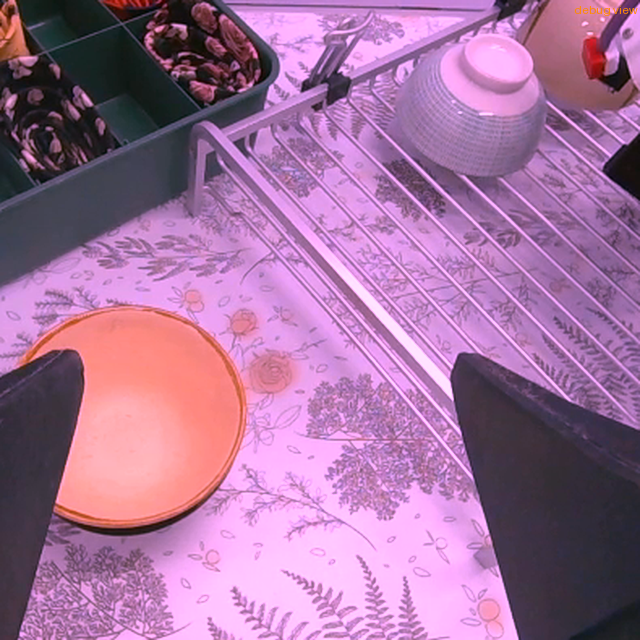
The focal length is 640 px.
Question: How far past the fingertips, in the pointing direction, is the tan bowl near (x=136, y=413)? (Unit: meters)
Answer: ~0.069 m

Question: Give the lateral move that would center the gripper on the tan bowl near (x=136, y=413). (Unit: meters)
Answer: 0.065 m left

